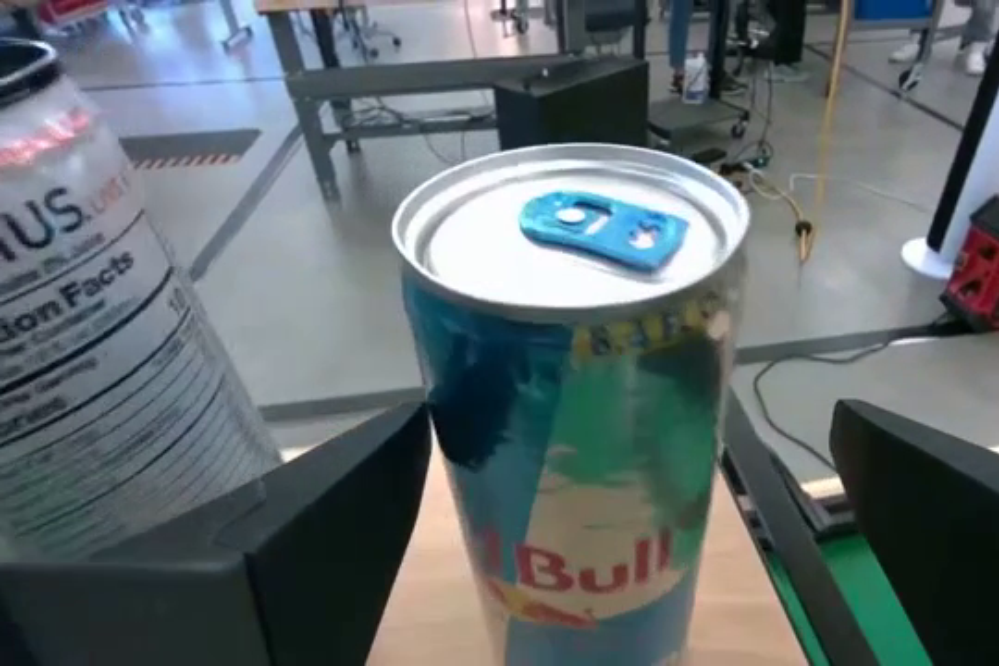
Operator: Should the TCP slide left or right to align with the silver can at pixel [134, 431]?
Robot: left
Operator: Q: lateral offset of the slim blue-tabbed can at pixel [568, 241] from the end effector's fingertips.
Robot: left by 1.3 cm
